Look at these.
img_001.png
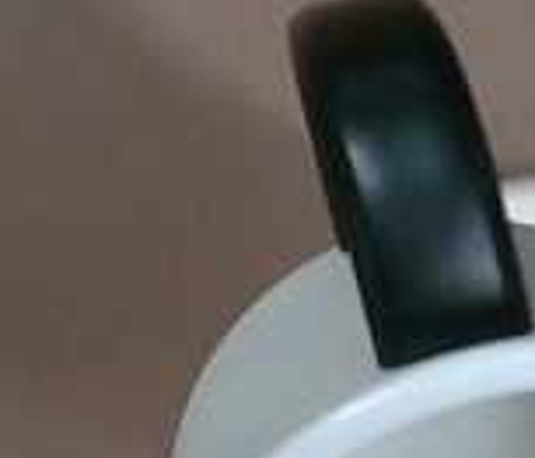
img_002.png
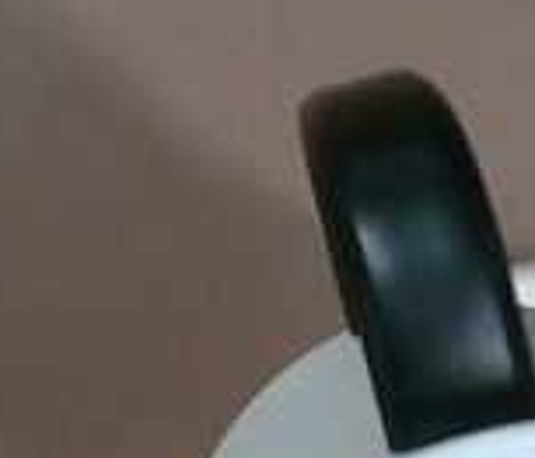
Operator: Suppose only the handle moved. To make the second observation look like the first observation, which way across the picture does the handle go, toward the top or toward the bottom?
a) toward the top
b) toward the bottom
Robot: a)
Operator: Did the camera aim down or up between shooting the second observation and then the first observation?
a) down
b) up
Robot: a)
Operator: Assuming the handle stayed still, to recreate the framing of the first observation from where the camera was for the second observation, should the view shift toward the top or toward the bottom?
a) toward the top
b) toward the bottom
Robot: b)
